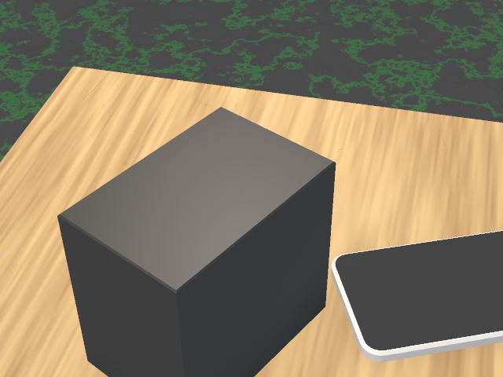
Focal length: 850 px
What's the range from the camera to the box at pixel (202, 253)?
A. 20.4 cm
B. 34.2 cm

B

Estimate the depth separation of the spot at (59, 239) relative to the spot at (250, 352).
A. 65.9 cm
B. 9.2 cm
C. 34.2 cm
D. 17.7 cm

B

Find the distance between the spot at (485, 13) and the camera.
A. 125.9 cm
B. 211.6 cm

B

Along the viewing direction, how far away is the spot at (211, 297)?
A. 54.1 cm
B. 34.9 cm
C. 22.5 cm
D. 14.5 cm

B

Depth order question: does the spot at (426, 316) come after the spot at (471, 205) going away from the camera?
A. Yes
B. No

B

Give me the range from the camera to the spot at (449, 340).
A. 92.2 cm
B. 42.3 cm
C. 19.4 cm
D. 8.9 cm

B

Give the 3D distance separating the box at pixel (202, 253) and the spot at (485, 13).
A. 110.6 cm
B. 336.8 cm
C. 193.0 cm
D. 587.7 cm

C

